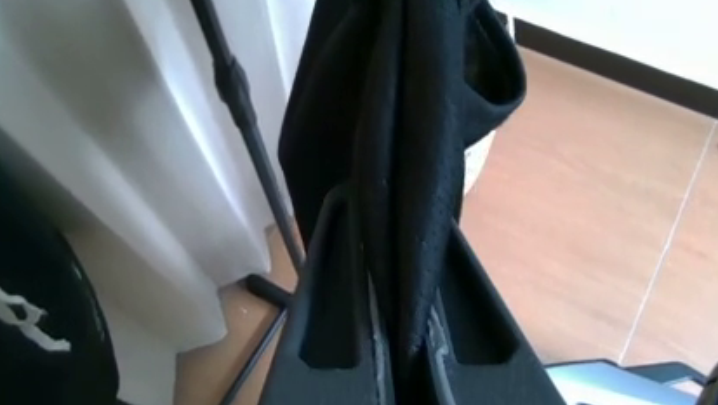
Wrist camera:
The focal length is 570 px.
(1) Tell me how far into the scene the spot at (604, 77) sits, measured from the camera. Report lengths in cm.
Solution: 158.0
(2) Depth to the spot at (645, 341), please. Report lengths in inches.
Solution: 48.3
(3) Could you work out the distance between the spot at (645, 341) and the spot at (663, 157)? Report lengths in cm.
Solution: 49.5
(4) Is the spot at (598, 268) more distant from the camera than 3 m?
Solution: No
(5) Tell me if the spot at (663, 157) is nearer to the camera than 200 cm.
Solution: Yes
